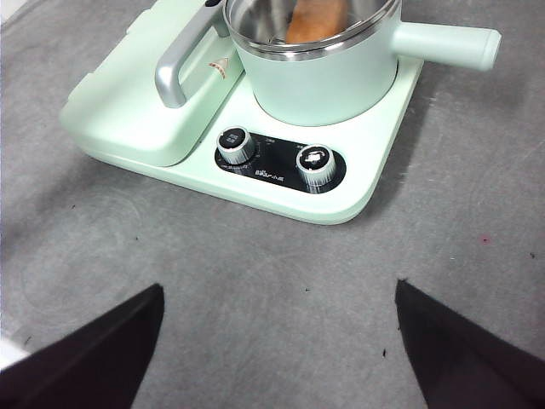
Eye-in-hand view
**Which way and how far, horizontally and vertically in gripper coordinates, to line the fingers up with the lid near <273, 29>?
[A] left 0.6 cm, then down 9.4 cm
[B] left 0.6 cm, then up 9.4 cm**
B

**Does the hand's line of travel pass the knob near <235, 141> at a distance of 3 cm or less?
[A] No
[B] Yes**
A

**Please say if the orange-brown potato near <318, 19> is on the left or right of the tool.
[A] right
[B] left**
A

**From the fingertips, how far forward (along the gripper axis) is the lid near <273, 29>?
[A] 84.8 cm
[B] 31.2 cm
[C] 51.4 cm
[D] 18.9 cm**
B

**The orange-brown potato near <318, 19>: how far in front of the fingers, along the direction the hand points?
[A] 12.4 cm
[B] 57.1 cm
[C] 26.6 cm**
C

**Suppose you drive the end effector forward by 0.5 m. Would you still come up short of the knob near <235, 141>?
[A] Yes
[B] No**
B

